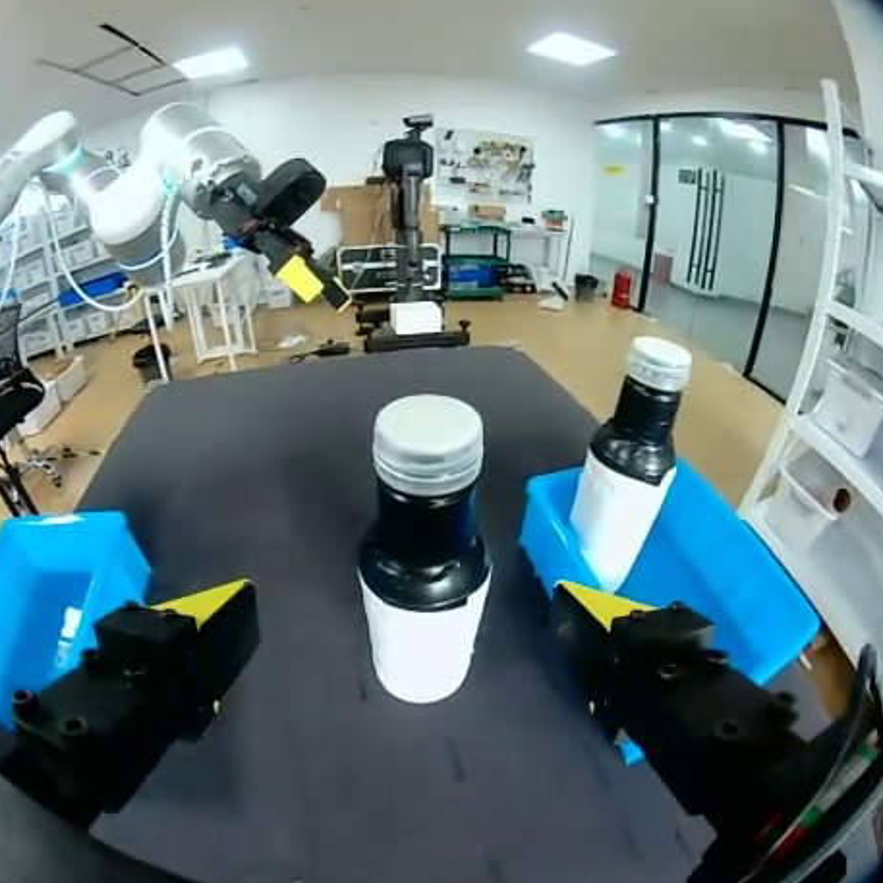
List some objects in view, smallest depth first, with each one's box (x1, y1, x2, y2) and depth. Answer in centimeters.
black bottle: [357, 396, 491, 703]; 16.1 cm
black bottle: [570, 336, 692, 591]; 23.1 cm
blue plastic bin: [520, 462, 819, 684]; 30.5 cm
black trash can: [131, 344, 172, 385]; 205.4 cm
white storage bin: [85, 309, 112, 336]; 316.2 cm
cardboard box: [321, 184, 439, 245]; 339.9 cm
red fire extinguisher: [611, 271, 634, 309]; 376.0 cm
black trash can: [576, 274, 599, 301]; 388.6 cm

